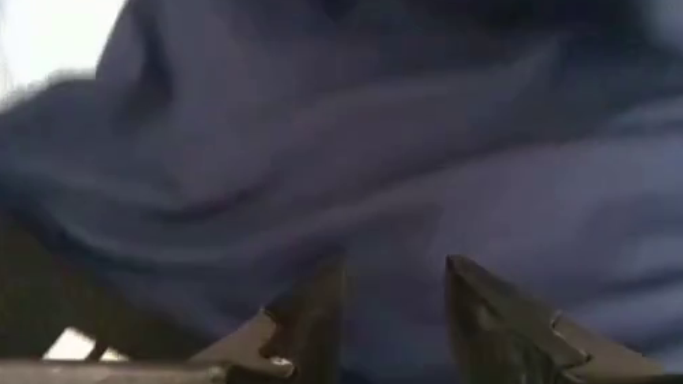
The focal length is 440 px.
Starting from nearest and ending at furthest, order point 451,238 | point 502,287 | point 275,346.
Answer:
1. point 275,346
2. point 502,287
3. point 451,238

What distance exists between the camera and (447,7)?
18.7cm

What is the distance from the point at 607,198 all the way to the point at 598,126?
3.0 cm

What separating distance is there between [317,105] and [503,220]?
8.2cm

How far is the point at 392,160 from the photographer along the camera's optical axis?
0.164 metres

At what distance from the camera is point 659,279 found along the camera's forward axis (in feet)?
0.526

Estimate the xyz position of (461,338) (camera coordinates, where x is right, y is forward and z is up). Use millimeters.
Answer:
(25, 91, -30)

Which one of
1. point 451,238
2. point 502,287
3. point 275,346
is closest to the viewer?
point 275,346

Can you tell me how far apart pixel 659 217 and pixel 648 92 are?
0.172ft

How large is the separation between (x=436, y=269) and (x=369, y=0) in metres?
0.112

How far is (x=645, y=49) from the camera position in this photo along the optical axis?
18.6cm

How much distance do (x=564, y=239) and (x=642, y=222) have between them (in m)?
0.032

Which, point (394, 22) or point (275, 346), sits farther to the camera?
point (394, 22)

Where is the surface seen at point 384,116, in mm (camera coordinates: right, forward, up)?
(16, 170, 29)

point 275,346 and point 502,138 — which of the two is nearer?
point 275,346

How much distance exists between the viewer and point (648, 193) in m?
0.167

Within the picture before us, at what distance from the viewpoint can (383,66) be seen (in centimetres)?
17.8

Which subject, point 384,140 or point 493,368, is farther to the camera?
point 384,140

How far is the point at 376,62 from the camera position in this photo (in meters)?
0.178

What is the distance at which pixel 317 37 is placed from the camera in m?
0.178

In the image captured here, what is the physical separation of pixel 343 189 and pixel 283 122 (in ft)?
0.113

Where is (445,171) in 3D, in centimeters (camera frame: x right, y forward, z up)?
(3.9, 16.5, 0.8)

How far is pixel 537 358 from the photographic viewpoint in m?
0.061
